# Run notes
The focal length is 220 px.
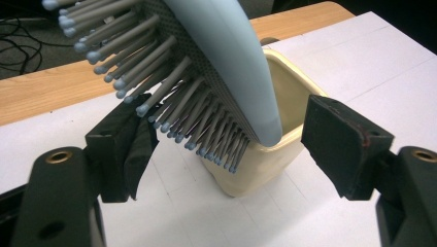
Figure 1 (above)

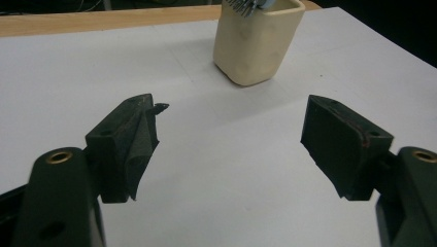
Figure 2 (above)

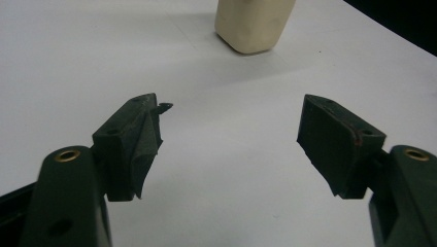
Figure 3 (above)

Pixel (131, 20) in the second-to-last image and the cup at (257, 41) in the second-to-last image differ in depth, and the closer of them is the cup at (257, 41) in the second-to-last image.
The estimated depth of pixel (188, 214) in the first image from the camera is 0.212 m.
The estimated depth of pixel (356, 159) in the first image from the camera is 0.077 m.
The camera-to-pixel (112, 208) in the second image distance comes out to 0.185 m.
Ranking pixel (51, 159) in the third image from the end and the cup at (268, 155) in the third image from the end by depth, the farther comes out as the cup at (268, 155) in the third image from the end.
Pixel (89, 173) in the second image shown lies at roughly 0.067 m from the camera.
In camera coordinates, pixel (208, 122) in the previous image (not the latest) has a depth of 0.266 m.
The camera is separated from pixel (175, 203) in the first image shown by 0.217 m.
